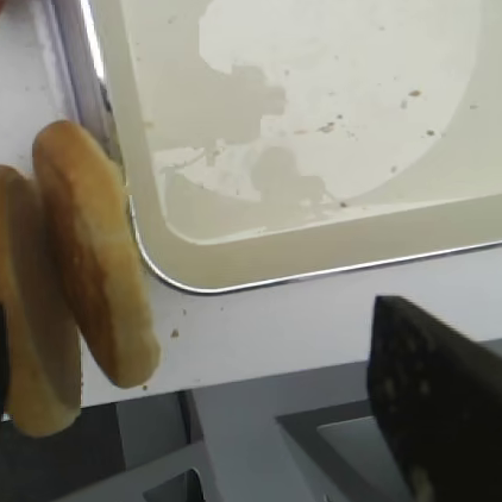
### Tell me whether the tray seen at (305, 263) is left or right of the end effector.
Right.

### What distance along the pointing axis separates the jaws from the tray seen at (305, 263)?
Approx. 97 millimeters.

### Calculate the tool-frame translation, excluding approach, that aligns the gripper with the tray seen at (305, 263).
46 millimeters right; 32 millimeters down.

